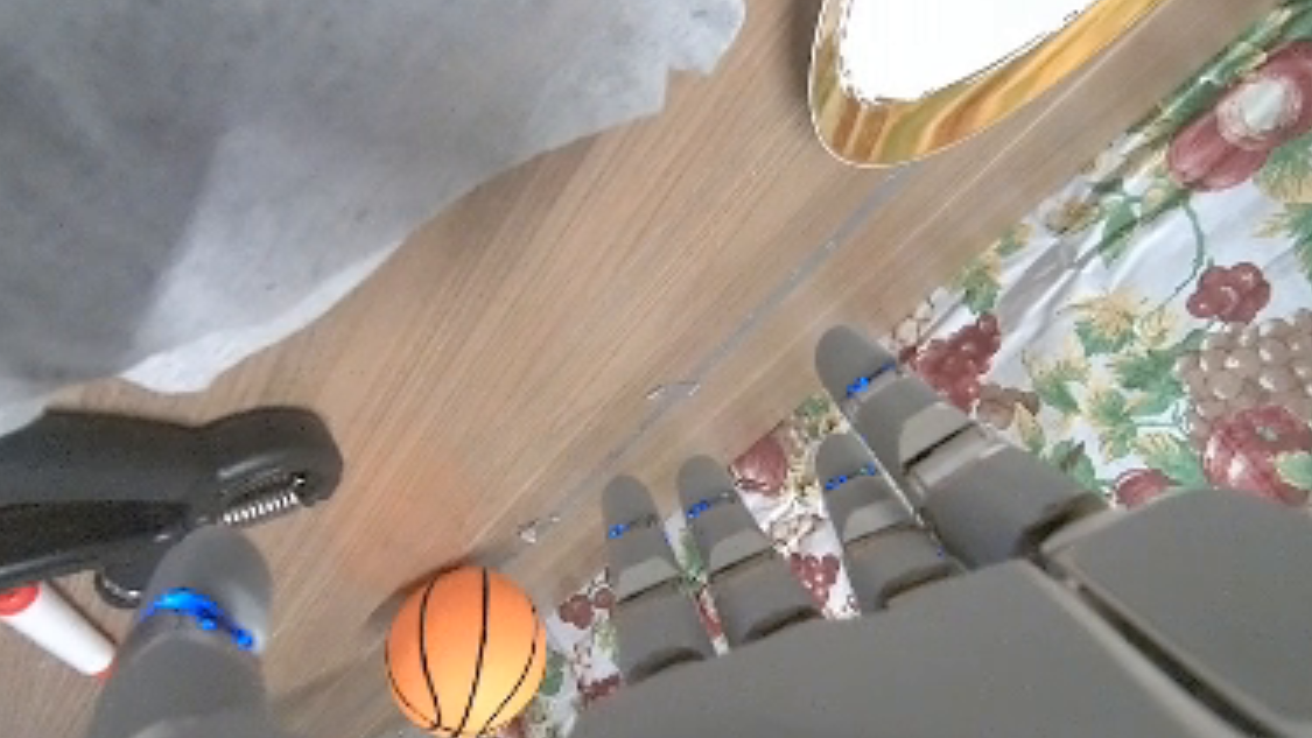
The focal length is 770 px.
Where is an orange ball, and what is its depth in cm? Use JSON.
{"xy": [470, 641], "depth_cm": 53.0}
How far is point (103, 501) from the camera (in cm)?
26.3
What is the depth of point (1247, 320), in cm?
53.3
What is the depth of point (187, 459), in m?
0.255
